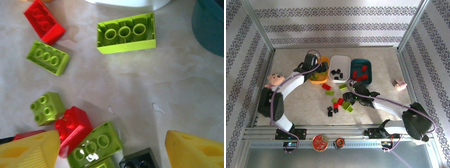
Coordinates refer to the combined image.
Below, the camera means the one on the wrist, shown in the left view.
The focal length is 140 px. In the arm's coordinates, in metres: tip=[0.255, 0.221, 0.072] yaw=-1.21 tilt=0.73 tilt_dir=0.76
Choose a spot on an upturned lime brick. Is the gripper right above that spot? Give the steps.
Upturned lime brick: pixel (126, 33)
Spot straight below the gripper: (131, 128)
Offset right in the image ≈ 0.002 m
Offset up in the image ≈ 0.104 m
Image right, in the arm's axes = (cos(yaw), sin(yaw)) = (cos(-1.21), sin(-1.21)) = (0.353, -0.936)
Image up, in the arm's axes = (-sin(yaw), cos(yaw)) = (0.936, 0.353)
Move = offset right · image right + offset up · image up = 0.002 · (0.353, -0.936) + 0.104 · (0.936, 0.353) = (0.098, 0.035) m
New position = tip + move = (0.255, 0.221) + (0.098, 0.035) = (0.353, 0.256) m
Length of the move = √(0.098² + 0.035²) = 0.104 m
Lined up (within 0.02 m)? 0.104 ≥ 0.02, so no
